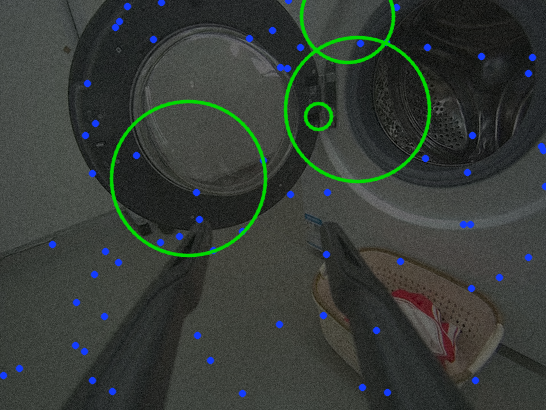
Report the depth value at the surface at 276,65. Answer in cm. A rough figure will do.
46

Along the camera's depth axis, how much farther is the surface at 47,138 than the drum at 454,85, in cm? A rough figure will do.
21

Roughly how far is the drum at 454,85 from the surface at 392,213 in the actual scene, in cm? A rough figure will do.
39

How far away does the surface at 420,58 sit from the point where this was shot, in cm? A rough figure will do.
75

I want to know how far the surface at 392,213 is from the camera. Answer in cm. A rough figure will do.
58

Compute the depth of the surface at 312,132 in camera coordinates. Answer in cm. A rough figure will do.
59

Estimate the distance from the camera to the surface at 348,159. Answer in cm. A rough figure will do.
62

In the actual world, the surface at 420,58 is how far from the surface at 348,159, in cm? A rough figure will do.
37

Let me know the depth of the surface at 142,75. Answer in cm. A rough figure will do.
42

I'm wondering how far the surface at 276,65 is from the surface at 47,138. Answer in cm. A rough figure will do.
91

